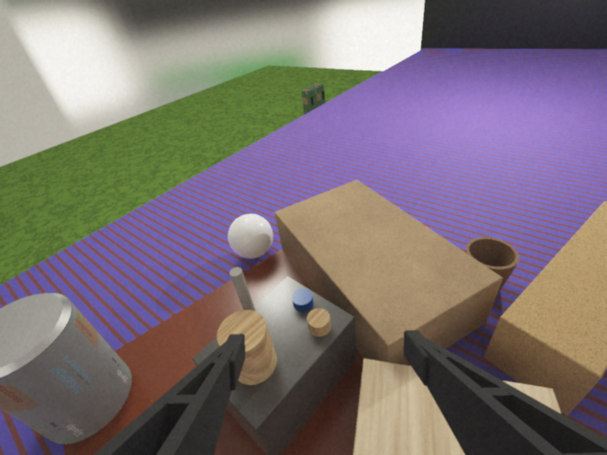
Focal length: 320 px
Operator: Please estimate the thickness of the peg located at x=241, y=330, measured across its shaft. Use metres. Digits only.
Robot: 0.03
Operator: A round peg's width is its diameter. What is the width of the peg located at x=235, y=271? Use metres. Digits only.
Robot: 0.01
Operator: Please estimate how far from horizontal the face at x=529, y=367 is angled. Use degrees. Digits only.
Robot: 90
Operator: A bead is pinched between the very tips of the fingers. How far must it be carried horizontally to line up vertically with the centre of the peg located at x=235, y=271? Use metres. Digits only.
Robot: 0.11
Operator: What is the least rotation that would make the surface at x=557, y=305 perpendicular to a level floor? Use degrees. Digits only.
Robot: 90
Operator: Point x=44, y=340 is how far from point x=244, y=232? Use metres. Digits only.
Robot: 0.21
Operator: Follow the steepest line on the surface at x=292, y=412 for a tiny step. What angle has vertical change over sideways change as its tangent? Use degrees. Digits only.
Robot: 90
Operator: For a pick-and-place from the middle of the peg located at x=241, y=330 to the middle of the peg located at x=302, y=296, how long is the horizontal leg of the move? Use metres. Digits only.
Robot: 0.06
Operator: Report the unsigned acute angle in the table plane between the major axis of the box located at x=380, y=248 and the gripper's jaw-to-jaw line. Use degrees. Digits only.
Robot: 64
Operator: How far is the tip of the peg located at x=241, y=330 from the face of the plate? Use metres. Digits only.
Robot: 0.04
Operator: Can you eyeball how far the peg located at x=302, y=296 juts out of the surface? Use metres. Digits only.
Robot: 0.01
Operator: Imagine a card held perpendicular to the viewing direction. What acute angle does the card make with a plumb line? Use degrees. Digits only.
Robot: 38
